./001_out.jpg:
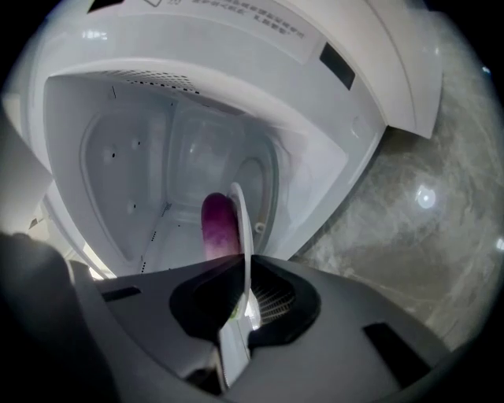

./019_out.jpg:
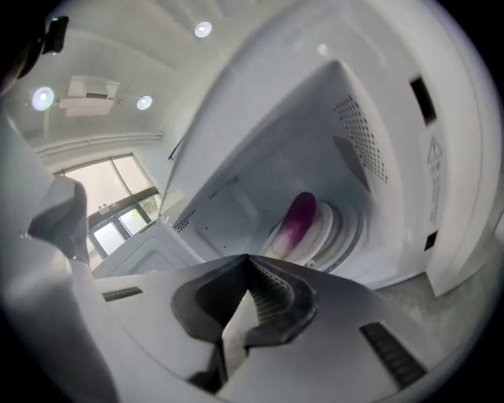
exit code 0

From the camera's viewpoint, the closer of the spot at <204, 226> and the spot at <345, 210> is the spot at <345, 210>.
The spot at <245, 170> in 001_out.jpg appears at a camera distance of 221 mm.
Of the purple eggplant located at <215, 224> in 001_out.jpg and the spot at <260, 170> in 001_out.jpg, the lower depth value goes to the purple eggplant located at <215, 224> in 001_out.jpg.
